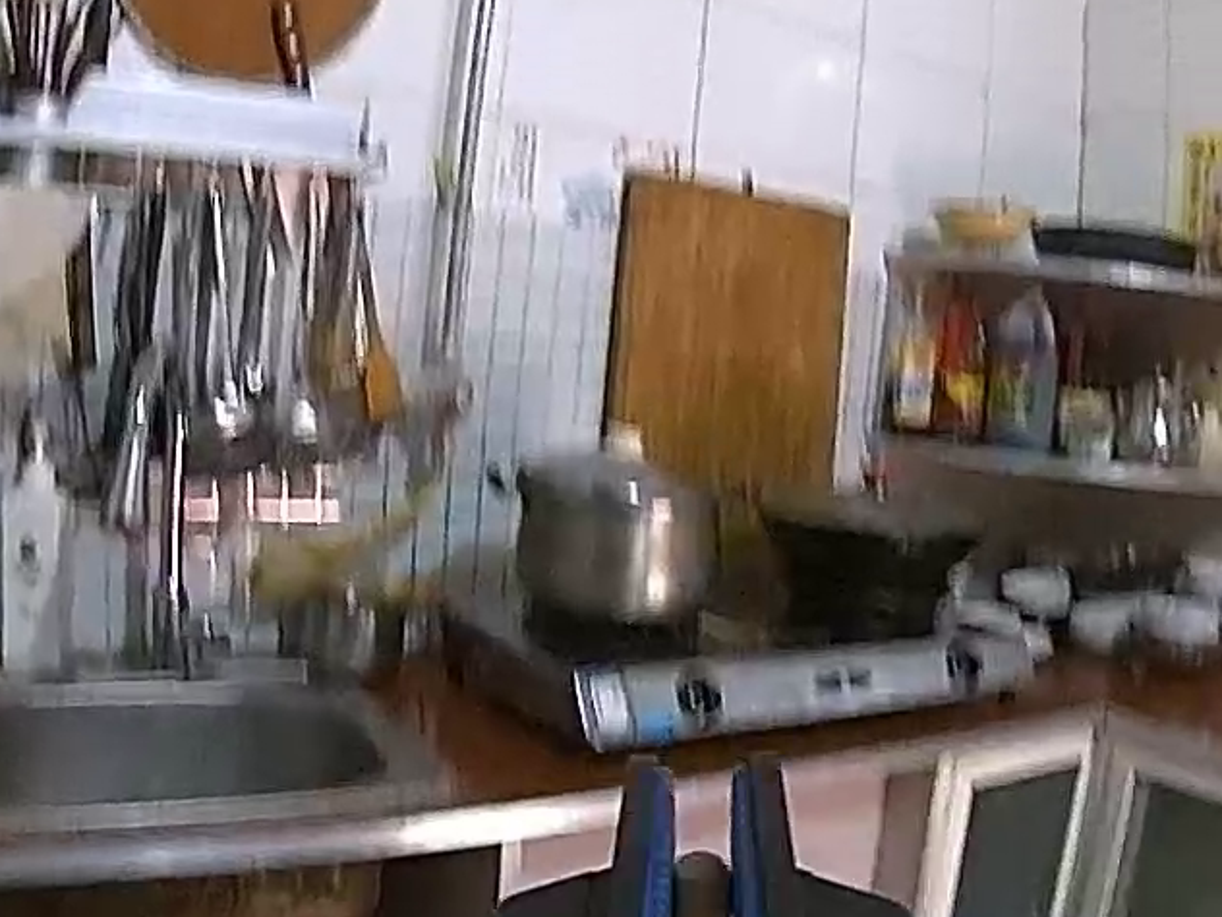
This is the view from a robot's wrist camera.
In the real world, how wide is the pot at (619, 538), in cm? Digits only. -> 22.9
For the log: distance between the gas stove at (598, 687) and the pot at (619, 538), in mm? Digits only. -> 193
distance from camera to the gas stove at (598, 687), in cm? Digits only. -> 119.3
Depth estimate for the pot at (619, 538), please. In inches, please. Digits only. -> 51.9
